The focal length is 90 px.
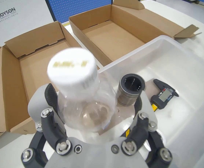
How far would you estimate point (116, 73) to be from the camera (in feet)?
0.648

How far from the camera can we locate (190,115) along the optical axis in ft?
0.688

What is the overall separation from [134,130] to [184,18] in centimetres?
72.9

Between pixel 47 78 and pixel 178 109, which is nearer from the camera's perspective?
pixel 178 109

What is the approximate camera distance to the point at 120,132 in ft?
0.631

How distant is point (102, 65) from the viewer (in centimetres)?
29.5

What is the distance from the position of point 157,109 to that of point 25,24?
8.026 ft

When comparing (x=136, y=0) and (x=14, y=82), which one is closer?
(x=14, y=82)

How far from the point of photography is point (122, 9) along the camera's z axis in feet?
1.207

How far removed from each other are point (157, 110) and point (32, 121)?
27.6 cm

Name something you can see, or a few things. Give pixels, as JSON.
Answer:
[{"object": "clear bin", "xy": [189, 51]}, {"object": "capped bottle", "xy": [80, 89]}]

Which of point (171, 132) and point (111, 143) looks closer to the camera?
point (111, 143)

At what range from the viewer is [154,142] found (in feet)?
0.240

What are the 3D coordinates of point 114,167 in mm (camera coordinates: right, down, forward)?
(7, 50, 48)

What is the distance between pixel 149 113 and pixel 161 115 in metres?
0.161

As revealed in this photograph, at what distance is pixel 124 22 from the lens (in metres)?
0.385

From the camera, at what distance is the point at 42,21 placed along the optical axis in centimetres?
171.6

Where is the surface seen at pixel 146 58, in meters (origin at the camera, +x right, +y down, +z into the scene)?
(0.118, -0.068, 0.235)
